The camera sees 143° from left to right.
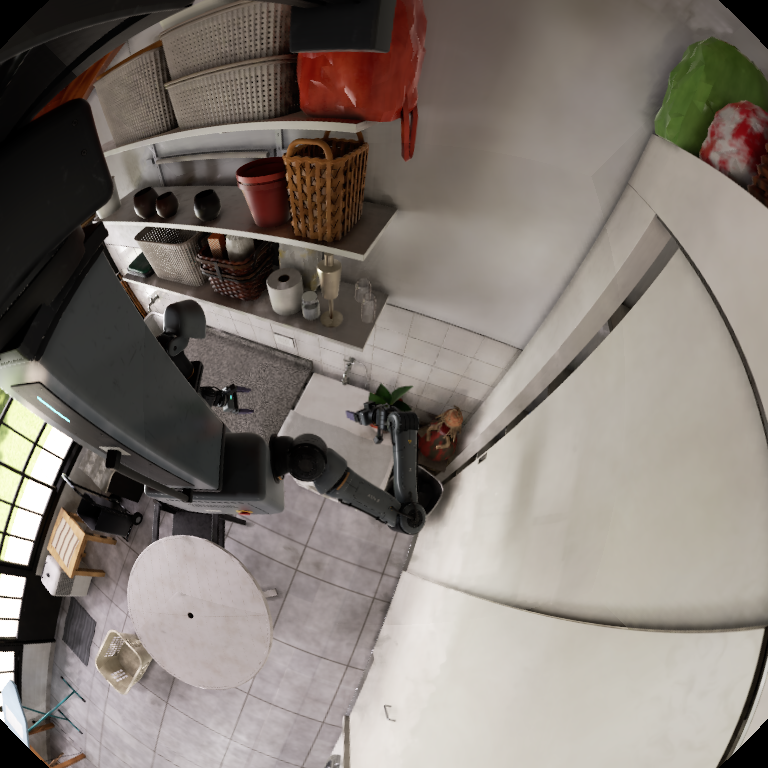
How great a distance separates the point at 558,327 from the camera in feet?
2.807

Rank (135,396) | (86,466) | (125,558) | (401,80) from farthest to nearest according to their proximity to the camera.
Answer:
(125,558), (86,466), (401,80), (135,396)

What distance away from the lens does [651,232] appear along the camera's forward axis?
43.2cm

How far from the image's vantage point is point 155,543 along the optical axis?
4.038 ft

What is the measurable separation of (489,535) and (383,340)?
3.084 feet

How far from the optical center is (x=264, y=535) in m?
1.990

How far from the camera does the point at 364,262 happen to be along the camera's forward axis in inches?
42.12

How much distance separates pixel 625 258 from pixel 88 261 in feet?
3.063

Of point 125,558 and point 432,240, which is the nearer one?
point 432,240

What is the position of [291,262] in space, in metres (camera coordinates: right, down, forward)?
(-0.329, -0.432, 0.999)

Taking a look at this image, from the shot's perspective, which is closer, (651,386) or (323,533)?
(651,386)

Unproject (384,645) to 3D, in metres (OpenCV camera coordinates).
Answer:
(0.003, 1.618, 1.416)

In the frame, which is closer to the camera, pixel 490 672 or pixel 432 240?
pixel 490 672

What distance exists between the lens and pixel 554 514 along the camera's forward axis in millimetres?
609

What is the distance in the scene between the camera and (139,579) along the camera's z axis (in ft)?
3.592

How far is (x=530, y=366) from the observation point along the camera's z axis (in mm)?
1022

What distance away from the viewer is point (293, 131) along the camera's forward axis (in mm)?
687

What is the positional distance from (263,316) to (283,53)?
85.5cm

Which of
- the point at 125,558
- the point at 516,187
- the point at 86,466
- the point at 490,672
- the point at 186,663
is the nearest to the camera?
the point at 490,672

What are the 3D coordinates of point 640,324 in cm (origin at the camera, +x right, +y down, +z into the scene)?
(54.4, -12.6, 48.3)

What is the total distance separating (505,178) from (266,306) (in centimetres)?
90.9

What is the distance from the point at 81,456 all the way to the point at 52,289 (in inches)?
109.39

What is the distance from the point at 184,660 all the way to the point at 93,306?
1.881m
